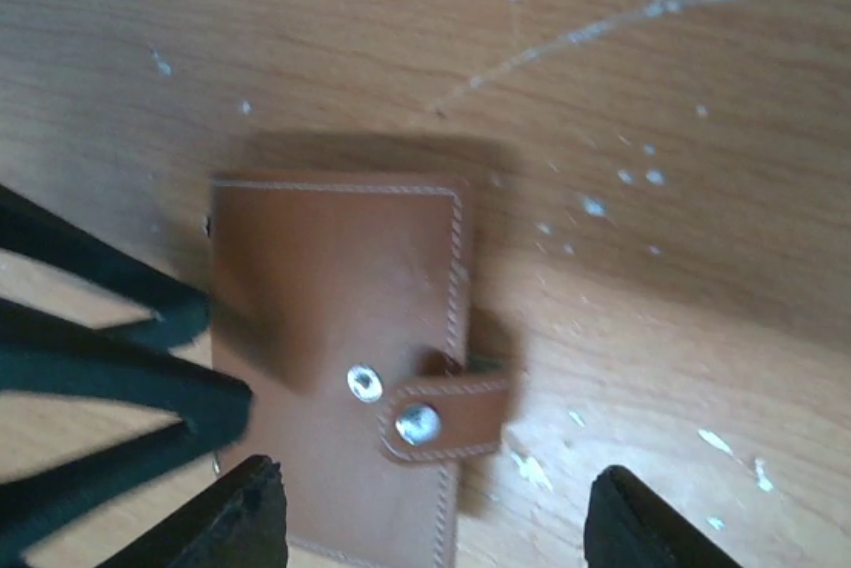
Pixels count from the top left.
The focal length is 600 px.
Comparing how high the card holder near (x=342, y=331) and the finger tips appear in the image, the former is higher.
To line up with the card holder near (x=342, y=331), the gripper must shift left.
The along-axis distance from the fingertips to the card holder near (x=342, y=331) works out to 0.06 m.
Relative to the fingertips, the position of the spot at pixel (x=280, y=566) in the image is lower.
